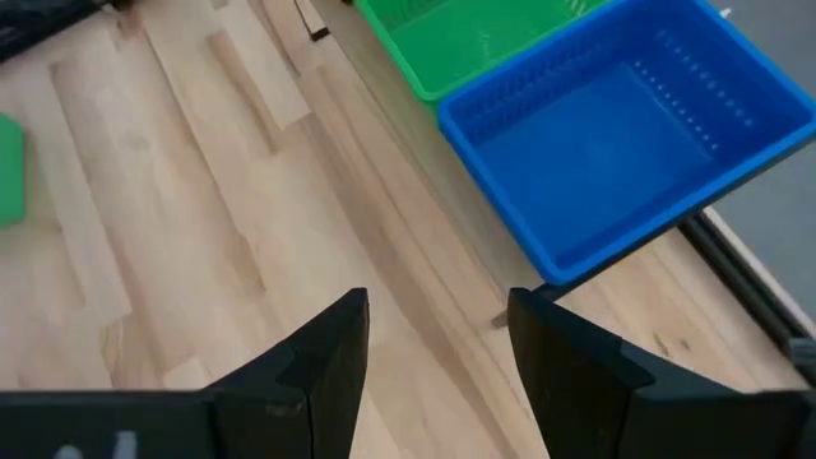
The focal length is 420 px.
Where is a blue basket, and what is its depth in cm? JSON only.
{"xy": [639, 114], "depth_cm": 26.6}
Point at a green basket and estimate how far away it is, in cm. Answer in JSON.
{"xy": [449, 38], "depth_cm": 31.1}
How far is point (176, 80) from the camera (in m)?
0.519
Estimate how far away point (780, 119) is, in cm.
21.0
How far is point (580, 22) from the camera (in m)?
0.226
